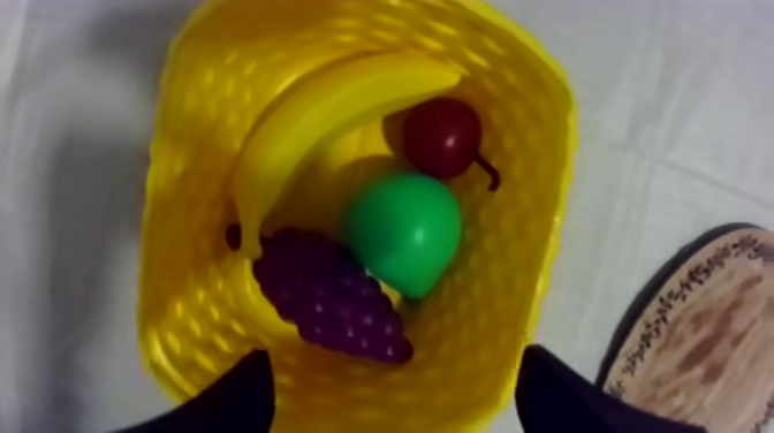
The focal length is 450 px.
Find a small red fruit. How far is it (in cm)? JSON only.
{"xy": [440, 135], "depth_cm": 24.6}
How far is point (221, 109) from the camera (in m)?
0.21
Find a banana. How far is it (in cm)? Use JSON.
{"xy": [312, 120], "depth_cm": 23.9}
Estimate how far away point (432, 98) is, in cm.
24.7
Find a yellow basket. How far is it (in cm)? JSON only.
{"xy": [184, 173], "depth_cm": 19.3}
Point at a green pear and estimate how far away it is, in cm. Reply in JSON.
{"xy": [403, 230], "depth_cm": 24.0}
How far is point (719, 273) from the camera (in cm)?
30.6
